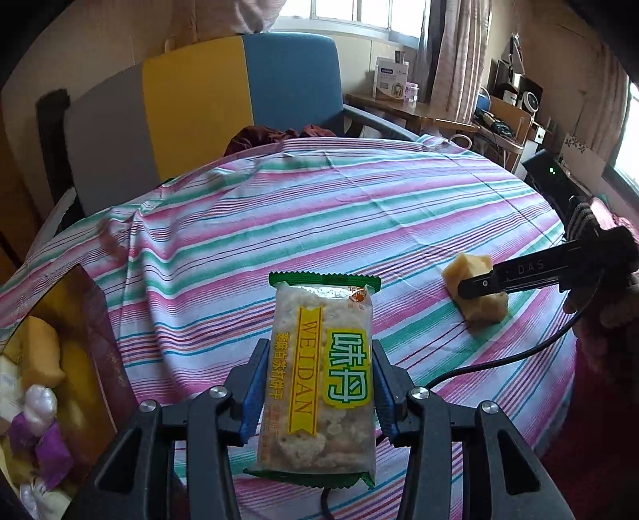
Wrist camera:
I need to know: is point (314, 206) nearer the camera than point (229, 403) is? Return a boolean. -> false
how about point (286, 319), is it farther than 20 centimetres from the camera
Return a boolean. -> false
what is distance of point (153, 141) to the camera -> The depth at point (153, 141) is 61.4 centimetres.
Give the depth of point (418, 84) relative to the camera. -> The distance between the lens and point (418, 84) is 108.3 centimetres.
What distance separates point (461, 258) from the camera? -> Point (461, 258) lies at roughly 21.7 centimetres from the camera.
